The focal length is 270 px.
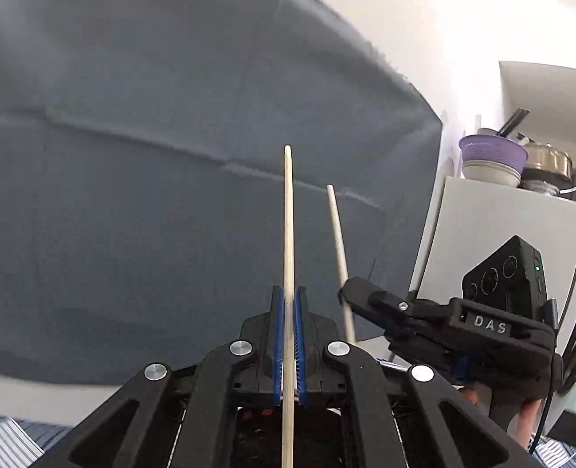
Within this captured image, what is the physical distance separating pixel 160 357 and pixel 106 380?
3.41 inches

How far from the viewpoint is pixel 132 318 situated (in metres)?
0.268

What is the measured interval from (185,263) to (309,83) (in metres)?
0.288

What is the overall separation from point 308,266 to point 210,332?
178mm

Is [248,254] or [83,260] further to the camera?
[248,254]

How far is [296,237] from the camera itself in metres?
0.392

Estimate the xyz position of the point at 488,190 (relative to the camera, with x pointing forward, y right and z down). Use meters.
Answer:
(0.605, 0.562, -0.118)

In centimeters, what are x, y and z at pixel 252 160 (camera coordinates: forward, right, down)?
(31.9, -4.2, -8.8)

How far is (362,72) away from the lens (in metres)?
0.399

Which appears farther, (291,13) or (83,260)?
(291,13)

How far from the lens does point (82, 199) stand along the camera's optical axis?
0.683ft

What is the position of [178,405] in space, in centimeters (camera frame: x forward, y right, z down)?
(6.7, -3.3, 5.3)

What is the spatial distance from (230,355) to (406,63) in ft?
2.113

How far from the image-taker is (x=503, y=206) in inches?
22.44

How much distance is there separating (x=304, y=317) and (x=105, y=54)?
11.41 inches

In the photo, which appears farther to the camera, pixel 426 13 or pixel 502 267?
pixel 426 13

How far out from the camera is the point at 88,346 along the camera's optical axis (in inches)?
9.30

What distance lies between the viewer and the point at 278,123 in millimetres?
328

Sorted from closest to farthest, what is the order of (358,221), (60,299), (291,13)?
1. (60,299)
2. (291,13)
3. (358,221)

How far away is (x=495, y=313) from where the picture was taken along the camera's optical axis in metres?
0.114

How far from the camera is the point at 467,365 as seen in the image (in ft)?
0.493

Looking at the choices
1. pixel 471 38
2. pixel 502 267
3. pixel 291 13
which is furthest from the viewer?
pixel 471 38

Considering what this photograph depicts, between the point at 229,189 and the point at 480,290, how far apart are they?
28.3 centimetres
